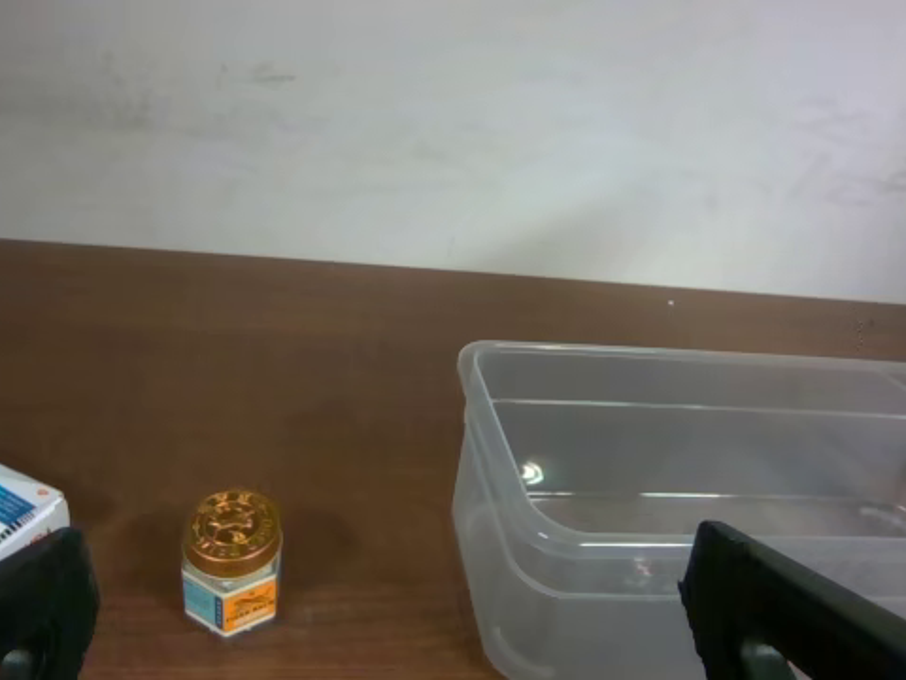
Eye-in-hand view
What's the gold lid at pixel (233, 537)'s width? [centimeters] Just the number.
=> 3.6
